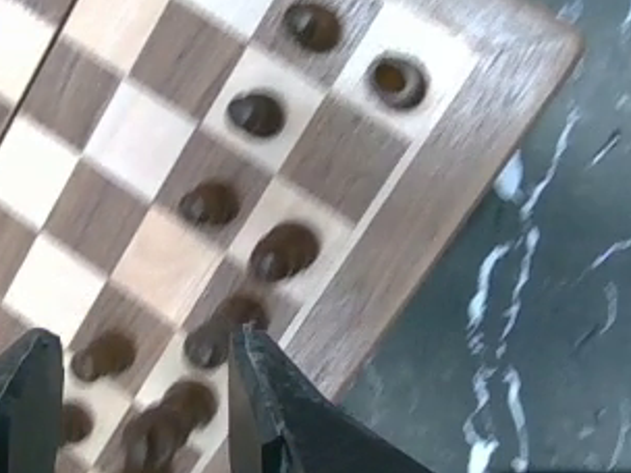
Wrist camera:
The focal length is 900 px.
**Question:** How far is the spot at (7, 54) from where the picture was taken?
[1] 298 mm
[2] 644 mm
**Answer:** 1

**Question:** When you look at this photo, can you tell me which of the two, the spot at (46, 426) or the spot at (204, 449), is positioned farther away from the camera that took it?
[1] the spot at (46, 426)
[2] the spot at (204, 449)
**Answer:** 2

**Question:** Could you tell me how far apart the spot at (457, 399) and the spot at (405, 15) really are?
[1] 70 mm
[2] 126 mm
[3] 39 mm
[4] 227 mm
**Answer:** 2

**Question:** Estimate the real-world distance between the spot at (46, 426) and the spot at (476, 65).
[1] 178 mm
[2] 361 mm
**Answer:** 1

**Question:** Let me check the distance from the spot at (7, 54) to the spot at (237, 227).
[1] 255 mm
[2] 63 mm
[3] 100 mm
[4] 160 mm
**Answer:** 3

